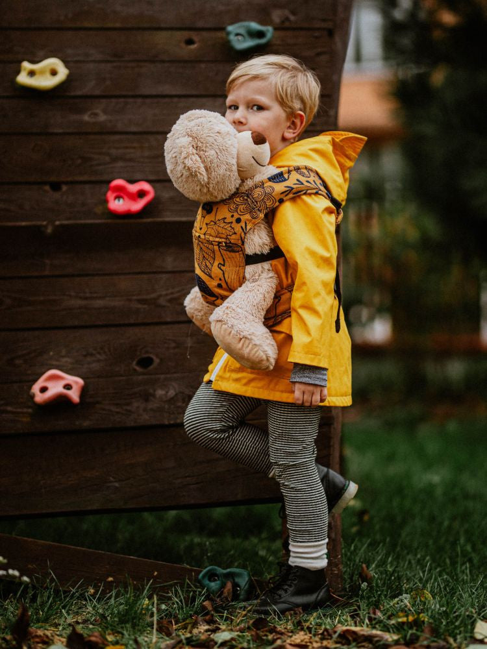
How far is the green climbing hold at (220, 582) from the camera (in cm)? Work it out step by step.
Opposite edges: (197, 578), (250, 586)
Physical size ~ 19.1 cm
Size in pixels = sqrt((250 - 197)**2 + (586 - 578)**2) = 54 px
Focal length ~ 740 px
Depth = focal length * physical size / size in pixels = 740 * 19.1 / 54 = 261.7 cm
